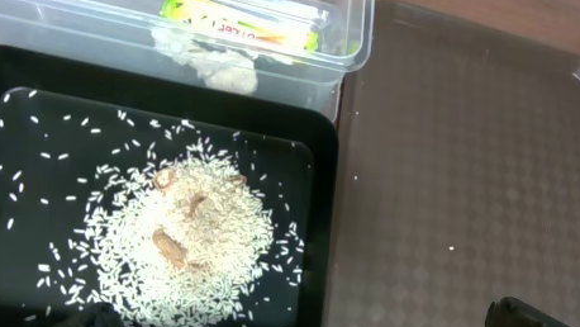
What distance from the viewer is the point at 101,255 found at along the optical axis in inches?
11.41

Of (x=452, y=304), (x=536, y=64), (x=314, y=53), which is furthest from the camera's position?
(x=536, y=64)

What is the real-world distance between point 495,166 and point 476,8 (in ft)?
0.632

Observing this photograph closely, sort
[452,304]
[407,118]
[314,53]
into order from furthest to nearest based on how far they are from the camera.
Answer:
[407,118]
[452,304]
[314,53]

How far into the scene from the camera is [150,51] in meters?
0.278

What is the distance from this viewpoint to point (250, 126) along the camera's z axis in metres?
0.342

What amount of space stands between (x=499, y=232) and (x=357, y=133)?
15.3 cm

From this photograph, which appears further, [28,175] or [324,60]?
[28,175]

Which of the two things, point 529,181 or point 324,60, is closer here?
point 324,60

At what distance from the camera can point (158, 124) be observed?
335 mm

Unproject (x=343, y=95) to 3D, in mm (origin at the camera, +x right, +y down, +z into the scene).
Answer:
(49, -61, 375)

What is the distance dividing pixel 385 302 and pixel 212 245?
140mm

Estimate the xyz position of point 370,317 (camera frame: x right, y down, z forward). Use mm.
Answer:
(61, 117, 308)

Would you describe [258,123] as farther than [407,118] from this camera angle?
No

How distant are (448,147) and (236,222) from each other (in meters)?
0.209

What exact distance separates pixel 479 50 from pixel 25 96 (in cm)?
42.5

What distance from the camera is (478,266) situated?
0.340 metres

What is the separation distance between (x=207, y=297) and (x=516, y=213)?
280 millimetres

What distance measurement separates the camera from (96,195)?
304 millimetres

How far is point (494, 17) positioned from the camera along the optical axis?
45.8 cm

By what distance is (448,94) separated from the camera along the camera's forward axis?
1.321 ft

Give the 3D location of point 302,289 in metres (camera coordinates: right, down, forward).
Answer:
(0.009, 0.095, 0.306)

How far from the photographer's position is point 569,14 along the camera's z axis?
48.5 centimetres
